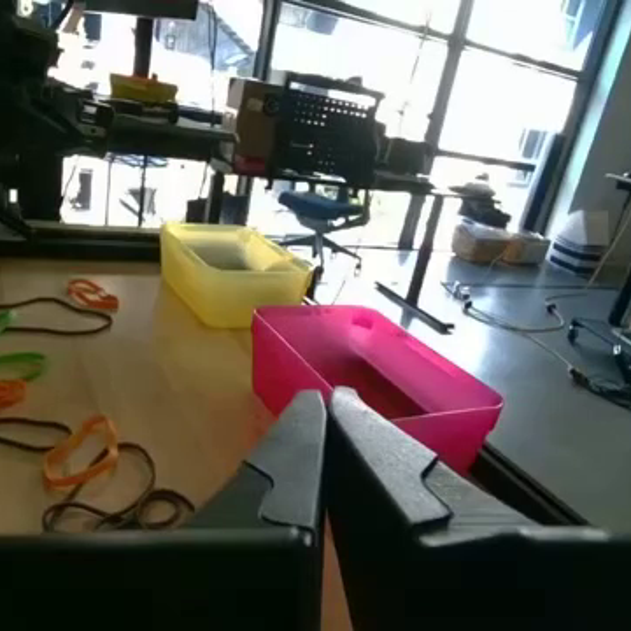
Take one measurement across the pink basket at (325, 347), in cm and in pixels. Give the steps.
Real size ≈ 19.2 cm
Edge pixels: (252, 338), (496, 417)
Apparent size = √((496 − 252)² + (417 − 338)²) = 256 px
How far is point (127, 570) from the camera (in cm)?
3.4
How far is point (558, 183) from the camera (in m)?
4.754
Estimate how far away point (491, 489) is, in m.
0.407
